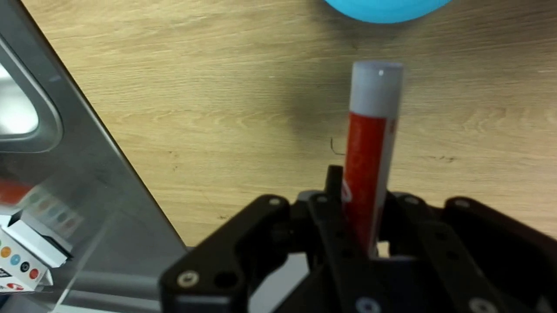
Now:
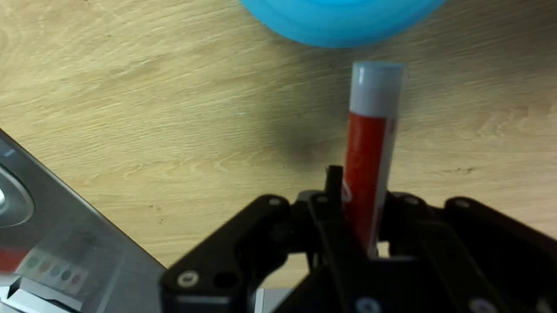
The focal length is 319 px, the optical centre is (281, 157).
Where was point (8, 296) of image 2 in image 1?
[8, 225]
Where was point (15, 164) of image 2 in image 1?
[56, 91]
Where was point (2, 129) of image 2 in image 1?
[60, 58]
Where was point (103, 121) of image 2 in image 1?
[151, 64]
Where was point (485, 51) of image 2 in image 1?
[478, 55]
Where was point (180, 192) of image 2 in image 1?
[199, 142]
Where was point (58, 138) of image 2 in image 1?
[106, 74]
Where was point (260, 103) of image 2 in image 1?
[289, 70]
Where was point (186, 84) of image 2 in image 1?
[231, 43]
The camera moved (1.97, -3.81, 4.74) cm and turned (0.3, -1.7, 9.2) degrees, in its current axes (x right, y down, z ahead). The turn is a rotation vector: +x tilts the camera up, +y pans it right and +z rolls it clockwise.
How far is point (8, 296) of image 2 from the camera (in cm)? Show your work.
Match in image 1: (8, 225)
Lens distortion: small
Corrected for the turn = (8, 225) rotated by (-0.3, 1.7, -9.2) degrees = (38, 266)
Shift in x = 38 − 8 = 30 px
Pixels from centre = 38 − 281 = -243 px
Depth = (focal length × move right − pixels from centre × move ahead) ÷ shift = (319 × 1.97 − (-243) × 4.74) ÷ 30 = (628.43 − (-1151.82)) ÷ 30 = 1780.25 ÷ 30 = 59.3 cm
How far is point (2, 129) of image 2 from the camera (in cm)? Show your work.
Match in image 1: (60, 58)
Lens distortion: small
Corrected for the turn = (60, 58) rotated by (-0.3, 1.7, -9.2) degrees = (62, 97)
Shift in x = 62 − 2 = 60 px
Pixels from centre = 62 − 281 = -219 px
Depth = (focal length × move right − pixels from centre × move ahead) ÷ shift = (319 × 1.97 − (-219) × 4.74) ÷ 60 = (628.43 − (-1038.06)) ÷ 60 = 1666.49 ÷ 60 = 27.8 cm
